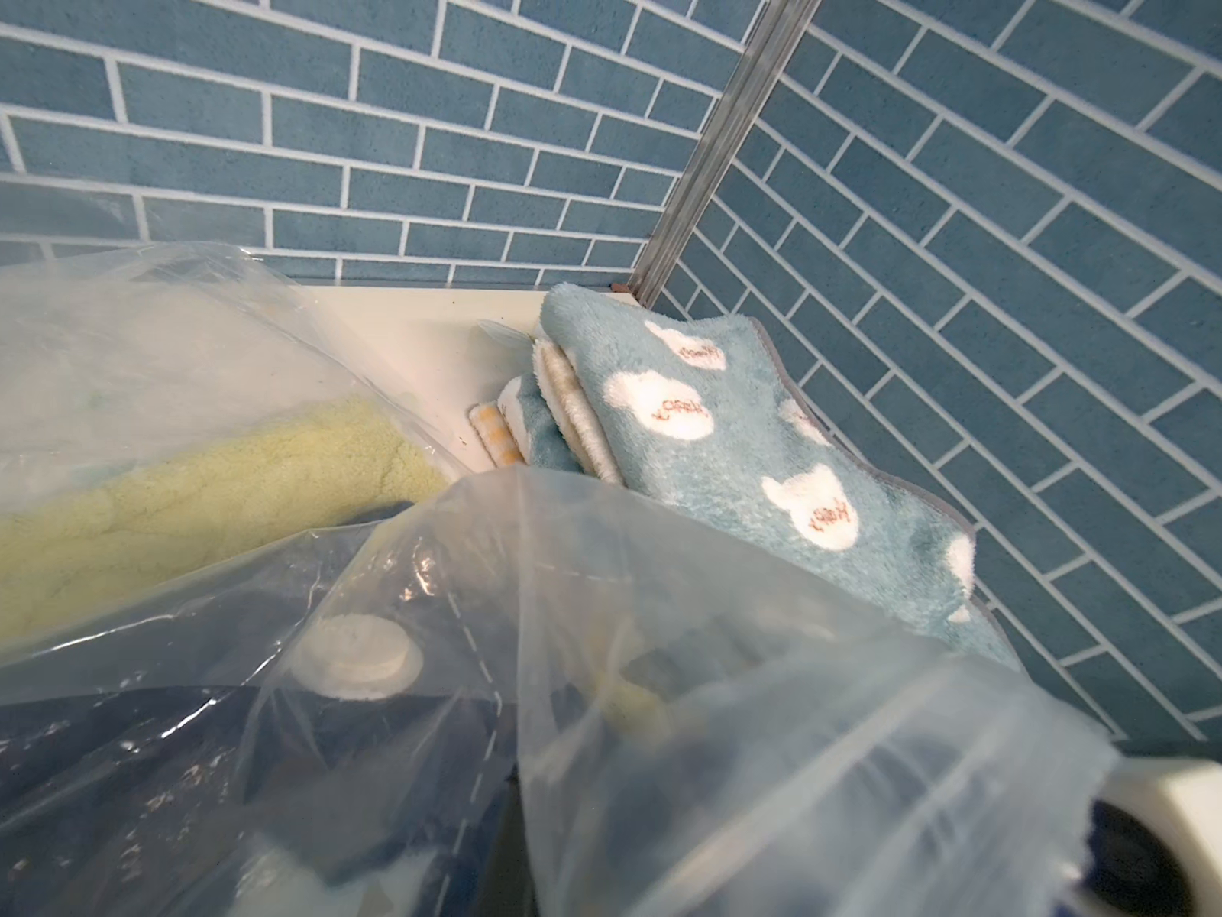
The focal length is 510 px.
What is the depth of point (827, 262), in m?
0.55
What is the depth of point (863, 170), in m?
0.50
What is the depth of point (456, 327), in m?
0.49
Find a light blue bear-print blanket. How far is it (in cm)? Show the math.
Location: (718, 444)
Edge pixels: (546, 331), (973, 547)
Size in the image = √((973 − 546)² + (547 − 331)²) = 479 px
True size ≈ 30.3 cm
Depth = focal length × true size ÷ size in the image = 510 × 30.3 ÷ 479 = 32.3 cm
